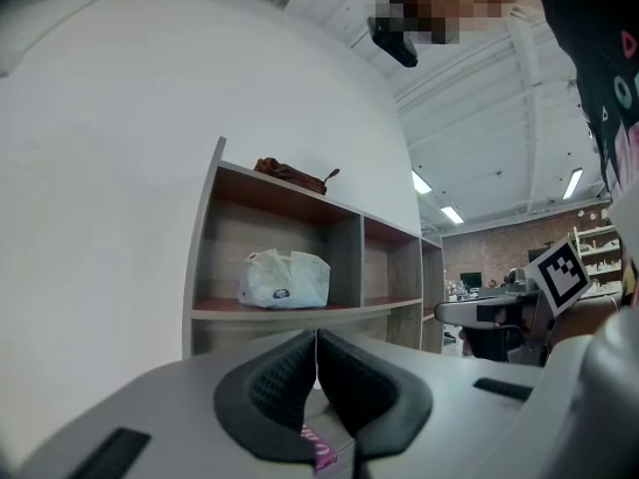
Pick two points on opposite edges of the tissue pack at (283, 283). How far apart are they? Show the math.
Physical size ≈ 8.9 cm
Endpoints: (282, 308), (286, 254)
Size in the image = √((286 - 282)² + (308 - 254)²) = 54 px
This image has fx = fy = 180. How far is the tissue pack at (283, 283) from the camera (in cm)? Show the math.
Distance = focal length · physical size / size in the image = 180 · 8.9 / 54 = 29.7 cm
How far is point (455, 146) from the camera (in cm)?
180.7
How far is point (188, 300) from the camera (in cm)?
19.0
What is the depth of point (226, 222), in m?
0.352
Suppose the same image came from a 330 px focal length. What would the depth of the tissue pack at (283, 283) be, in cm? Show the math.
Distance = focal length · physical size / size in the image = 330 · 8.9 / 54 = 54.4 cm
